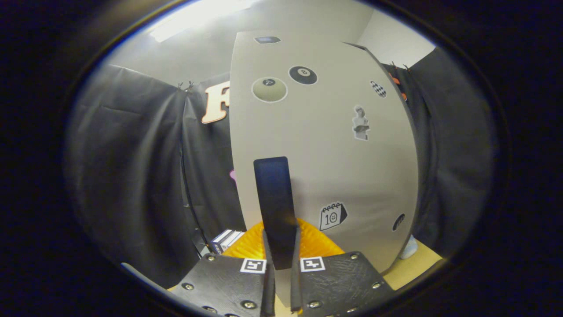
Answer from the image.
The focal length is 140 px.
(1) please estimate depth for the handle @ (275, 198)
Solution: 10.4 cm.
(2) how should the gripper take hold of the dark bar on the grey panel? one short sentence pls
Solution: Close the fingers around both sides of the bar and pull gently, letting the wrist follow if the panel swings.
(3) does the point at (361, 116) exceed 40 cm in distance from the camera
Answer yes or no.
Solution: No.
(4) Check which of the point at (345, 120) and the point at (272, 199) is farther from the camera.
Solution: The point at (345, 120).
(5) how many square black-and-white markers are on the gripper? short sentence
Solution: There are two square markers on the gripper.
(6) Which is more close to camera, the cabinet door @ (325, 154) or the point at (250, 223)?
Solution: The point at (250, 223).
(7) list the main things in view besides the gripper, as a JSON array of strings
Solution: ["light grey door-like panel", "black vertical handle", "stickers or magnets", "black curtains", "letter-shaped decoration", "ceiling light"]
